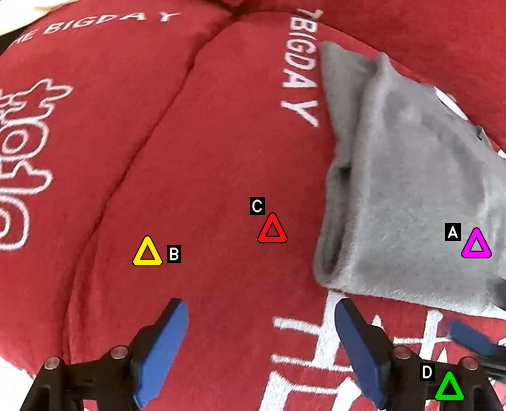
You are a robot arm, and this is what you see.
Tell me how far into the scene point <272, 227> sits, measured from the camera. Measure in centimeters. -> about 17.3 centimetres
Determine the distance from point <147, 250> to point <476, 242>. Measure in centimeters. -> about 32.4 centimetres
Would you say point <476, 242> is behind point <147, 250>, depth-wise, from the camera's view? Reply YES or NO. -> YES
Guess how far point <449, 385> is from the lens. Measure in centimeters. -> about 4.8 centimetres
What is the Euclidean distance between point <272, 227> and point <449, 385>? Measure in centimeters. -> about 14.2 centimetres
